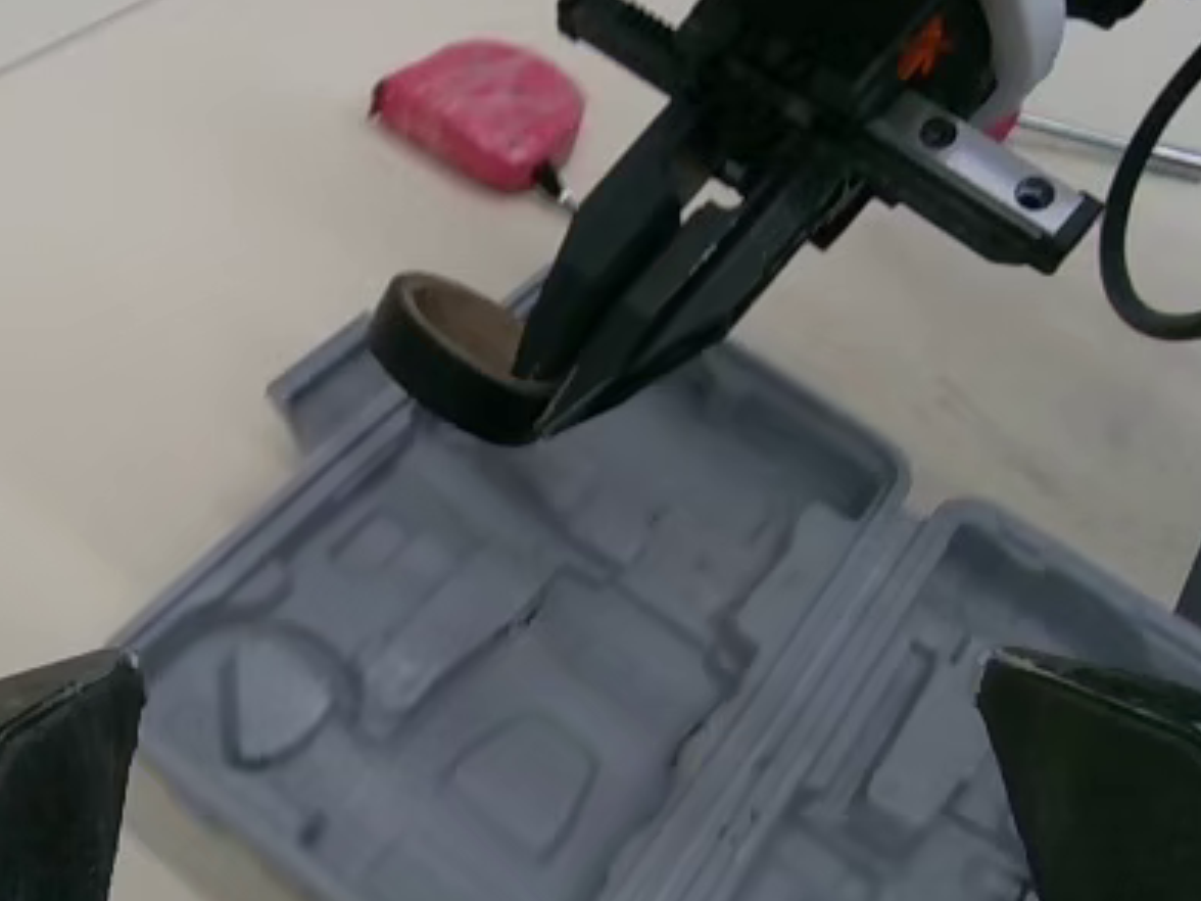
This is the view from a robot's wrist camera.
**Question:** Distance of the pink tape measure from the lens? A rough figure will do.
**Answer:** 403 mm

**Question:** Teleop here, how wide is the pink tape measure so I can set the jaws? A rough figure will do.
**Answer:** 70 mm

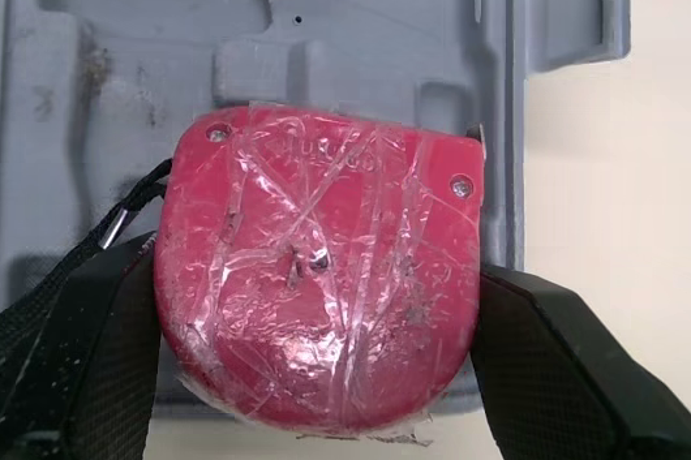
**Question:** Distance of the tape measure from the lens? A rough figure will do.
**Answer:** 84 mm

**Question:** Teleop here, how wide is the tape measure so I can set the jaws? A rough figure will do.
**Answer:** 56 mm

